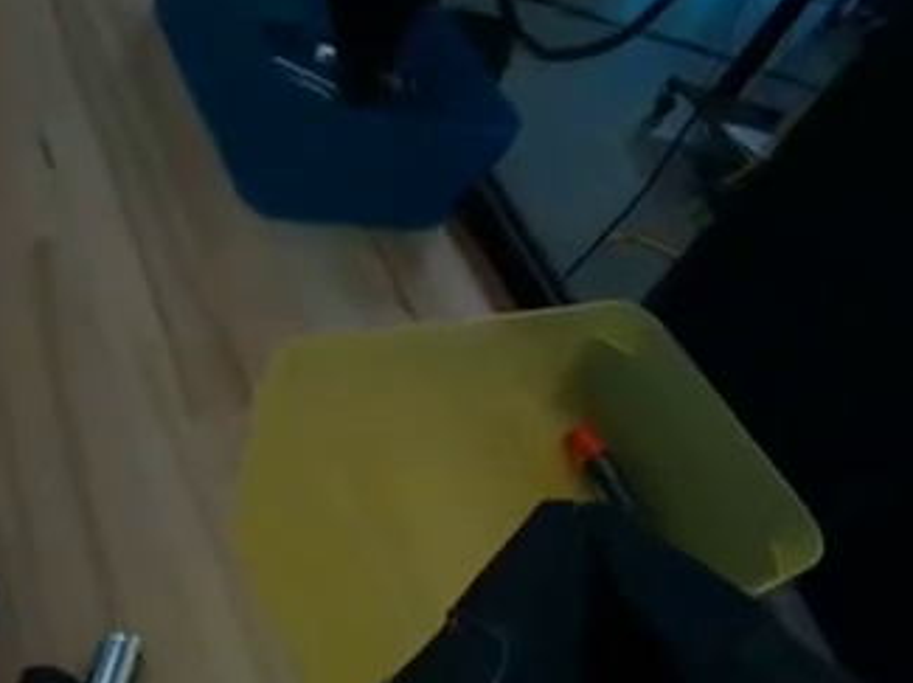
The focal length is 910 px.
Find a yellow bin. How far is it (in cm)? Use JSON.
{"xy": [411, 420], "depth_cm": 36.2}
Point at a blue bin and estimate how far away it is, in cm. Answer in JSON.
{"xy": [330, 161], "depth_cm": 38.5}
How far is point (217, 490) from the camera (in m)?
0.298
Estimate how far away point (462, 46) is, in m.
0.458
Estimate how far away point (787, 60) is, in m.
3.253
